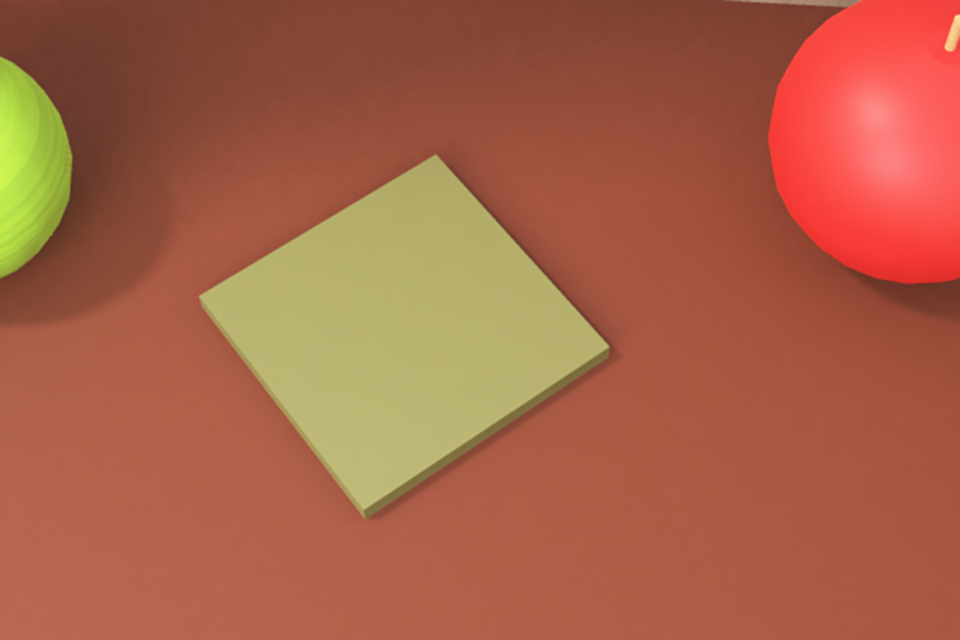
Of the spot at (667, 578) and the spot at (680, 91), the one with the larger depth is the spot at (680, 91).
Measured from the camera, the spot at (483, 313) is 445 millimeters away.
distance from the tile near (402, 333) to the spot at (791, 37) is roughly 153 millimeters
